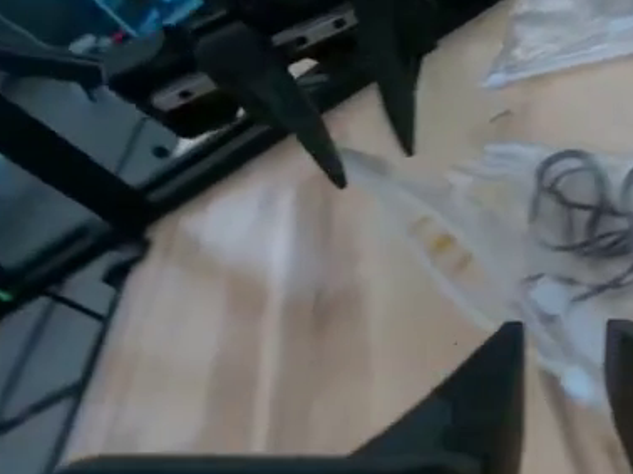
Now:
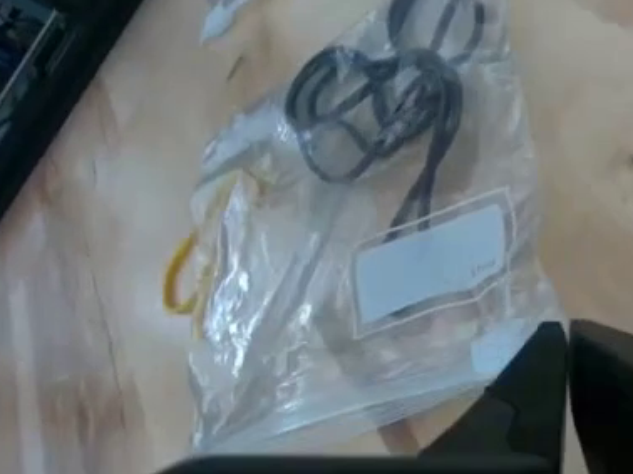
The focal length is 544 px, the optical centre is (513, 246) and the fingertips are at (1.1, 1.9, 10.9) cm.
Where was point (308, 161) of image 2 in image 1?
[534, 201]
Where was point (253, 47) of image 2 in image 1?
[517, 108]
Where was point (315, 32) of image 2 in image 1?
[562, 124]
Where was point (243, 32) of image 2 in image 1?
[513, 95]
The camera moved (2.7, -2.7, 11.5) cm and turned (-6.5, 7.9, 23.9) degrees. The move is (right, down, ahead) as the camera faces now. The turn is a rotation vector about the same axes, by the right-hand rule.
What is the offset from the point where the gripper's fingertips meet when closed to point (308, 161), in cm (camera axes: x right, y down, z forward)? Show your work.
In image 1: (534, 201)
Lens distortion: small
Corrected for the turn = (534, 201) rotated by (6.5, -7.9, -23.9) degrees = (427, 150)
Disparity in x = 427 - 308 = 119 px
Pixels from centre = 427 - 513 = -86 px
Depth = (focal length * move right - pixels from centre * move ahead) / disparity = (544 * 2.7 - (-86) * 11.5) / 119 = (1468.8 - (-989)) / 119 = 2457.8 / 119 = 20.7 cm
Right of the camera = (x - centre x) * depth / focal length = (308 - 513) * 20.7 / 544 = -7.8 cm
Down from the camera = (y - centre y) * depth / focal length = (161 - 246) * 20.7 / 544 = -3.2 cm
Offset = (right, down, depth) - fingertips = (-7.8, -3.2, 20.7) - (1.1, 1.9, 10.9) = (-8.9, -5.1, 9.8) cm
Between the fingers? no
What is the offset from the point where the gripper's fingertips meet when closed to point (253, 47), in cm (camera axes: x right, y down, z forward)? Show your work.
In image 1: (517, 108)
Lens distortion: small
Corrected for the turn = (517, 108) rotated by (6.5, -7.9, -23.9) degrees = (370, 66)
Disparity in x = 370 - 253 = 117 px
Pixels from centre = 370 - 513 = -143 px
Depth = (focal length * move right - pixels from centre * move ahead) / disparity = (544 * 2.7 - (-143) * 11.5) / 117 = (1468.8 - (-1644.5)) / 117 = 3113.3 / 117 = 26.6 cm
Right of the camera = (x - centre x) * depth / focal length = (253 - 513) * 26.6 / 544 = -12.7 cm
Down from the camera = (y - centre y) * depth / focal length = (47 - 246) * 26.6 / 544 = -9.7 cm
Offset = (right, down, depth) - fingertips = (-12.7, -9.7, 26.6) - (1.1, 1.9, 10.9) = (-13.8, -11.6, 15.7) cm
Between the fingers? no
